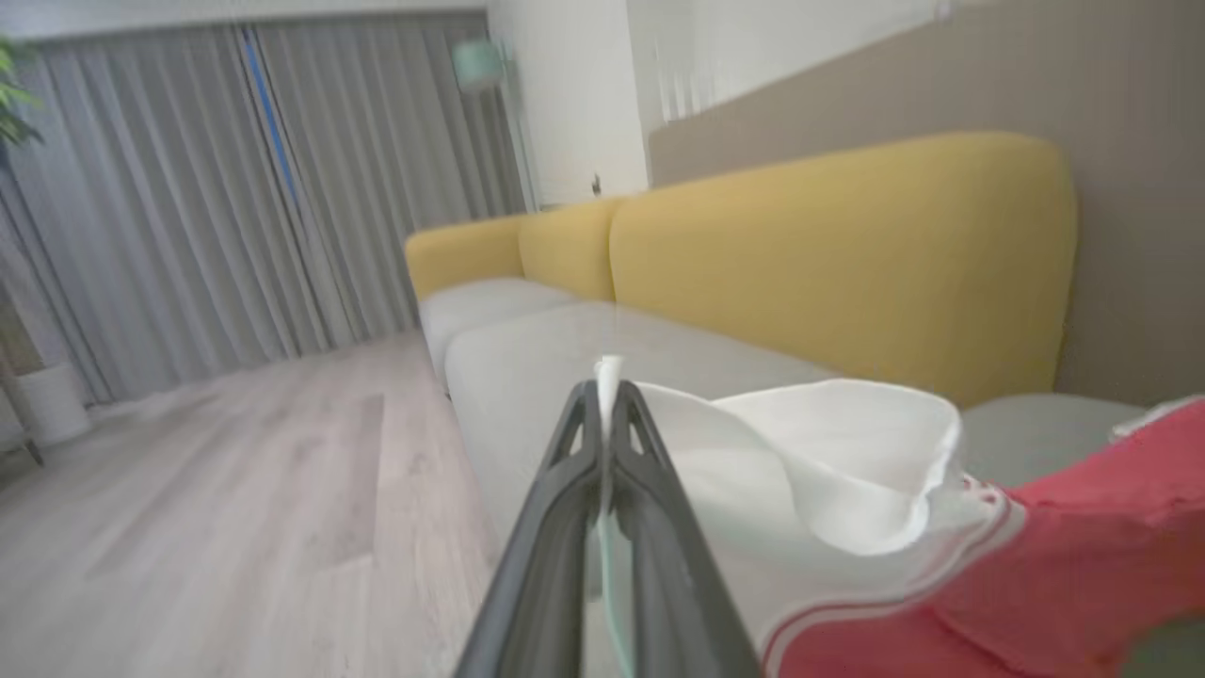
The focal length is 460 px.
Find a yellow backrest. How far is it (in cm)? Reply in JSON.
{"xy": [876, 260], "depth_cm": 68.0}
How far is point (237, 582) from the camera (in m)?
0.98
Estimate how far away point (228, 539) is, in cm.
114.0
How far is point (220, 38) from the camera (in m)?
2.55
